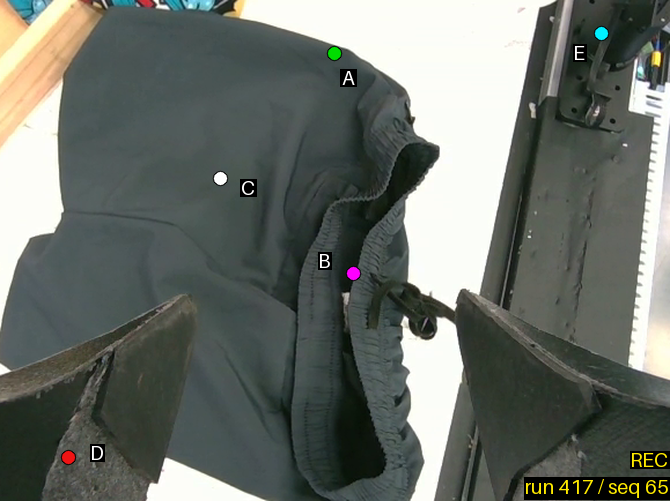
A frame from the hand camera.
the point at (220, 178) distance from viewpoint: 0.412 meters
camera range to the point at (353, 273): 0.403 meters
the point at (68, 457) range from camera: 0.077 meters
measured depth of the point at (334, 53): 0.434 meters
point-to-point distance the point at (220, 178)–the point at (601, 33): 0.399 meters
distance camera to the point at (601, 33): 0.446 meters
